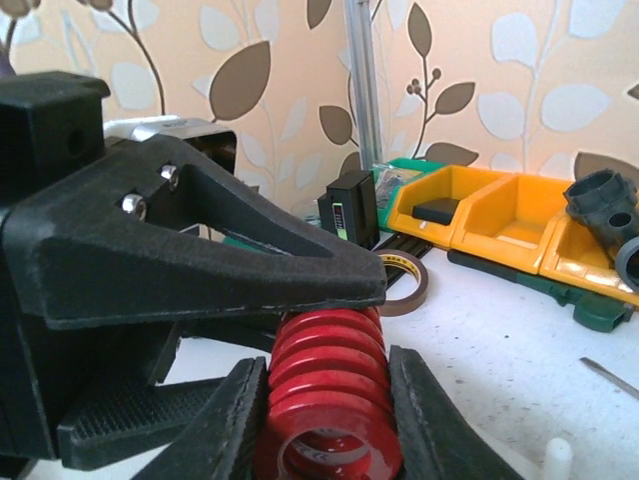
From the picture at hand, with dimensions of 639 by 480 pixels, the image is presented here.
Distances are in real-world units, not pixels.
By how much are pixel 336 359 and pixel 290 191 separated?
65.8 cm

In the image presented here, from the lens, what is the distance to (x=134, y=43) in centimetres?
51.0

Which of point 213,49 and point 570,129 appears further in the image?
point 213,49

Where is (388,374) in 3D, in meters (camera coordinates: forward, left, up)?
(0.088, -0.016, -0.031)

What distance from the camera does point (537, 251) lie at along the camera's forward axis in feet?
1.504

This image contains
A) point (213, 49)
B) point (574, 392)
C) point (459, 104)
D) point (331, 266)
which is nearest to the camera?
point (331, 266)

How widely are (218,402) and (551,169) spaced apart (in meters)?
0.630

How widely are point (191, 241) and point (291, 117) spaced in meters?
0.645

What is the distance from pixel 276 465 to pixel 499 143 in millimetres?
639

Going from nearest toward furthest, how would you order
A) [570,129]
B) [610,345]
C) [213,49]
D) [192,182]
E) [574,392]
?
[192,182] → [574,392] → [610,345] → [570,129] → [213,49]

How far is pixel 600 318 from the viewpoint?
0.386 m

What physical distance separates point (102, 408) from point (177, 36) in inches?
22.35

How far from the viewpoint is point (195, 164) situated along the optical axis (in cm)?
11.4

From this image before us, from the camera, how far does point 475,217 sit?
0.541 meters

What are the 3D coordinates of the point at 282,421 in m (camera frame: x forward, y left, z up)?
(0.076, 0.007, -0.036)

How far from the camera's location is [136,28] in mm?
507

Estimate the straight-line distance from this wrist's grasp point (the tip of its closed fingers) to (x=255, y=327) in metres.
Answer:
0.059

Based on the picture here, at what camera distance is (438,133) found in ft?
2.249

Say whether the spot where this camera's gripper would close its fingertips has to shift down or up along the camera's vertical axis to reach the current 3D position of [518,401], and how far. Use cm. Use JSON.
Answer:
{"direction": "down", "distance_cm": 11.0}

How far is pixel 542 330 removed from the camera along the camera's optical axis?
409 millimetres

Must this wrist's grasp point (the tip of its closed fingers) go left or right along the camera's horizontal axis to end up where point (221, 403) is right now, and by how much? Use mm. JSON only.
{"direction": "left", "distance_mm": 17}

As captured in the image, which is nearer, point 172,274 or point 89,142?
point 172,274

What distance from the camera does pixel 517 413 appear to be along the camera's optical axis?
12.86 inches

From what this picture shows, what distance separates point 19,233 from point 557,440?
28.1 centimetres

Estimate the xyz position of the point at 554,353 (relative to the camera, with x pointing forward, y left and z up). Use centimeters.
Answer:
(37.9, -23.5, -11.4)

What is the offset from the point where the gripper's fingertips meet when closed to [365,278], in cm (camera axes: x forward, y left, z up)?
(0.1, -1.1, 2.3)
